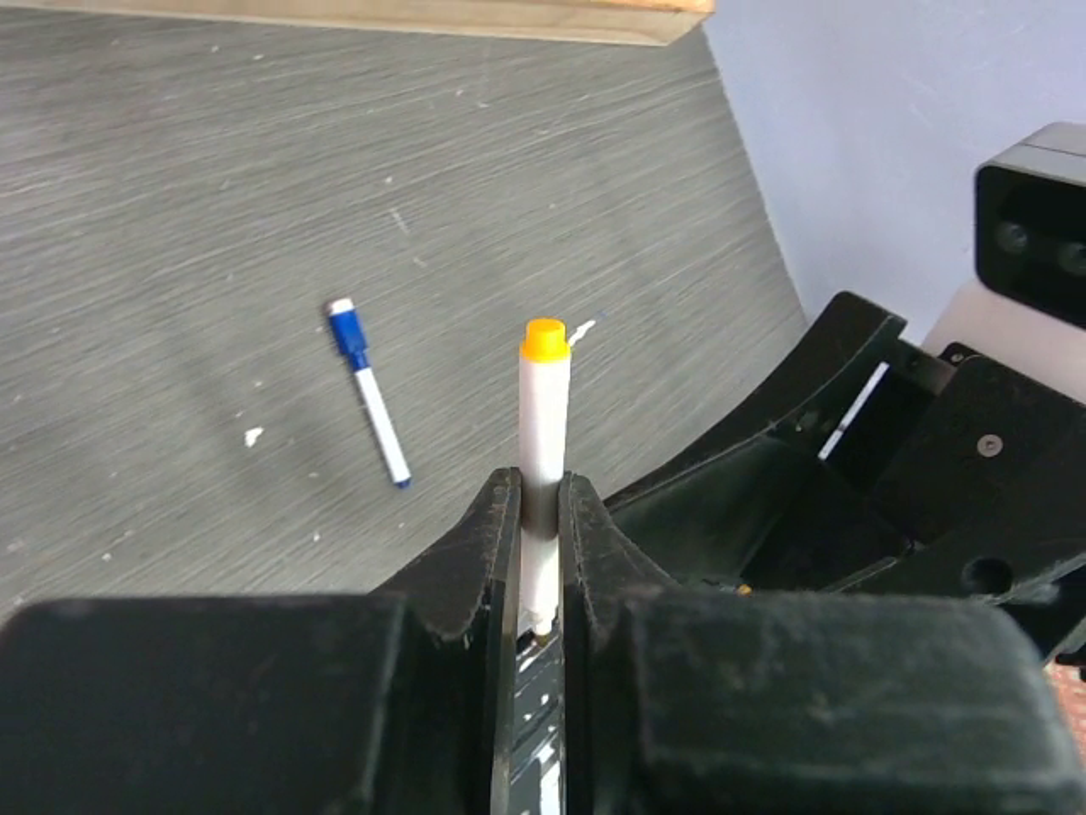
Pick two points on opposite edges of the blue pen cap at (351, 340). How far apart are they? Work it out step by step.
Physical size ≈ 3.9 cm
Edge pixels: (335, 300), (362, 368)
Apparent size = √((362 − 335)² + (368 − 300)²) = 73 px
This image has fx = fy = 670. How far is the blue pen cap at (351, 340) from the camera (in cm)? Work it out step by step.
Depth = focal length × physical size ÷ apparent size = 670 × 3.9 ÷ 73 = 35.8 cm
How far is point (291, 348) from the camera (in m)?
0.355
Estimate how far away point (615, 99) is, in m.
0.522
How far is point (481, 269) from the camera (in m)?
0.433
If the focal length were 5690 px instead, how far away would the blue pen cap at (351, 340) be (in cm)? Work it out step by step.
Depth = focal length × physical size ÷ apparent size = 5690 × 3.9 ÷ 73 = 304.0 cm
